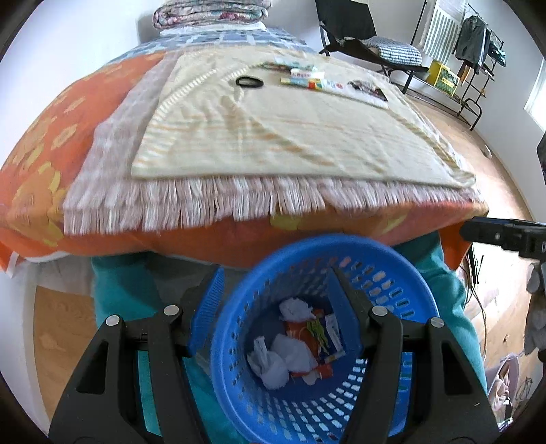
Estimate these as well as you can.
Find the real distance, not the image one, between point x=401, y=74 and point x=301, y=388. (in meters) Leave out the unit.
2.454
Camera-to-point x=170, y=196 range, in meters? Leave out the unit.
0.158
distance from camera to point x=379, y=164, in meters? Leave out the unit.
0.215
